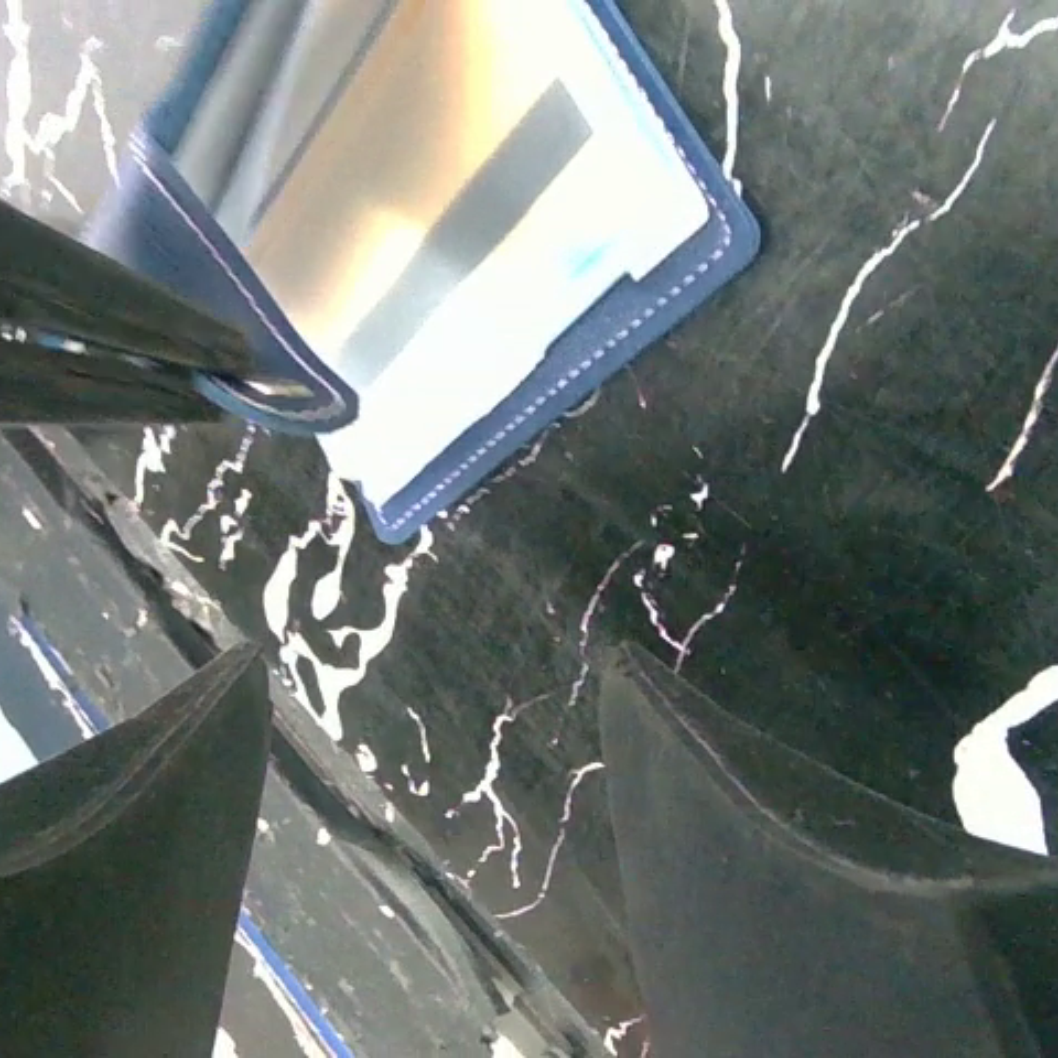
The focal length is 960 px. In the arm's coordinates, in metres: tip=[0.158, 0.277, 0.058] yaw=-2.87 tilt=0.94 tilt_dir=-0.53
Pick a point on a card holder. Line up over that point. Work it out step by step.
Card holder: at (303, 397)
Spot straight below the gripper: (578, 581)
Error right in the image ~ 0.005 m (as if seen from straight overhead; perspective puts the point's pixel left of the landing spot)
Error up in the image ~ 0.041 m
Image right, in the arm's axes = (cos(yaw), sin(yaw)) = (cos(-2.87), sin(-2.87)) = (-0.963, -0.268)
Image up, in the arm's axes = (-sin(yaw), cos(yaw)) = (0.268, -0.963)
Move = error right * image right + error up * image up = 0.005 * (-0.963, -0.268) + 0.041 * (0.268, -0.963) = (0.006, -0.041) m
Target = tip + move = (0.158, 0.277) + (0.006, -0.041) = (0.164, 0.236) m
Length of the move = sqrt(0.006**2 + (-0.041)**2) = 0.041 m
Lined up before moving (within 0.02 m)? 0.041 >= 0.02, so no
